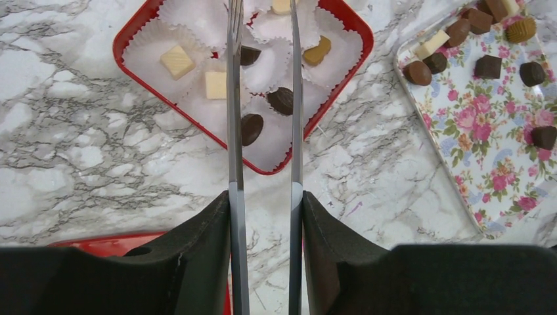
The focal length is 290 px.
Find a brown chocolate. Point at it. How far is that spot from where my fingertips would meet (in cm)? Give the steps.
Where the fingertips would meet: at (267, 196), depth ≈ 14.9 cm
Brown chocolate: at (416, 71), depth ≈ 33.9 cm
Forward = object depth - fingertip depth = 33.9 - 14.9 = 19.0 cm
Right of the fingertips ≈ 17.0 cm
Down from the fingertips ≈ -12.6 cm
Total distance = √(forward² + right² + down²) = √(19.0² + 17.0² + (-12.6)²) = 28.4 cm
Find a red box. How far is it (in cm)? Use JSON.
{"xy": [343, 12], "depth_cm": 28.7}
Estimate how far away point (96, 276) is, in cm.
3.9
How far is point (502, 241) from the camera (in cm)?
41.1
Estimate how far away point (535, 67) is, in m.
0.387
